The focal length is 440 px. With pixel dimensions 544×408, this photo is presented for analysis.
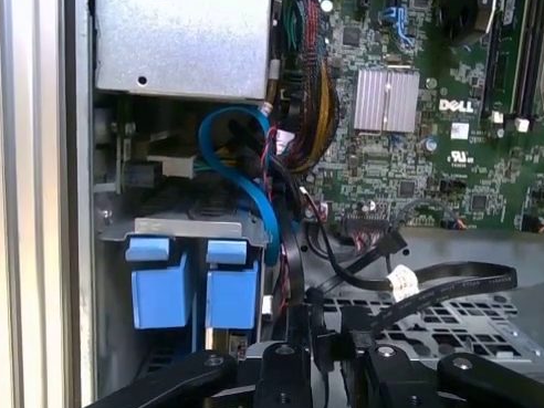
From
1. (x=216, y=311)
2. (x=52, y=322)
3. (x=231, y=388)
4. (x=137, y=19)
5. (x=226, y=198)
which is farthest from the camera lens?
(x=52, y=322)

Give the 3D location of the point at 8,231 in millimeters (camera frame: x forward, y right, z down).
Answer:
(332, -196, 20)

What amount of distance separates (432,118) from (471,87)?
36mm

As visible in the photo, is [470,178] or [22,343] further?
[22,343]

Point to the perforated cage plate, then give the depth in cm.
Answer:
[435, 322], 30.9 cm

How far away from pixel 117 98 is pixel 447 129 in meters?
0.230

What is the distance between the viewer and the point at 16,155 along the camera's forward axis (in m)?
0.321

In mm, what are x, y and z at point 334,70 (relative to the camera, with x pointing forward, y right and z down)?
(297, 43, -92)

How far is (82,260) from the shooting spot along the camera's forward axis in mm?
168

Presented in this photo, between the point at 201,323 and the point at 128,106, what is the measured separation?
111 mm

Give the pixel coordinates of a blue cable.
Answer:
[209, 150]

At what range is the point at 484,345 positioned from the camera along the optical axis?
279 millimetres

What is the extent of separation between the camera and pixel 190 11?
0.510ft

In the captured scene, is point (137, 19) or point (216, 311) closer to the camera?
point (137, 19)

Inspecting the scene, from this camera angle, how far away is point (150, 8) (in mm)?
155

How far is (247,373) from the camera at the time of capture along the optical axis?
4.59 inches

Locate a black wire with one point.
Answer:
[449, 292]

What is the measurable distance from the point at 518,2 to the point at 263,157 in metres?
0.207

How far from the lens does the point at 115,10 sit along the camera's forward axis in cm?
15.4

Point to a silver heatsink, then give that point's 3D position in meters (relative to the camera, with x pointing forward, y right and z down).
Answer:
(387, 101), at (0.300, 0.081, -0.072)

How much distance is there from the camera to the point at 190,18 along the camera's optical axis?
0.512 ft
